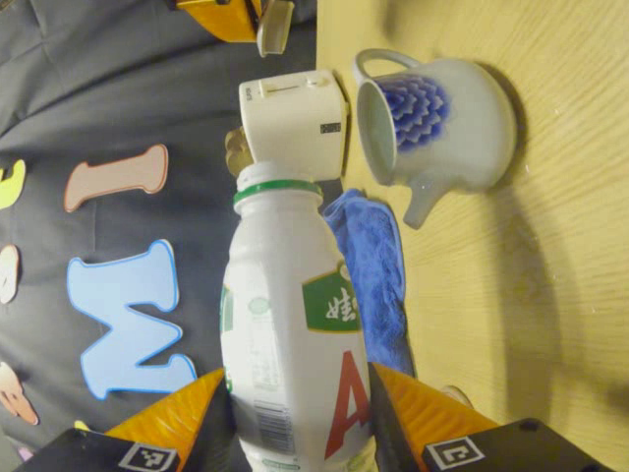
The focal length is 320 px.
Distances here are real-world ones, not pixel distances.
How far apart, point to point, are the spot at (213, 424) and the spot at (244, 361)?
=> about 0.029 m
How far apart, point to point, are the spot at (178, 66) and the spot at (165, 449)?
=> about 1.030 m
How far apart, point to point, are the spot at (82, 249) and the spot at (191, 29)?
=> about 0.803 m
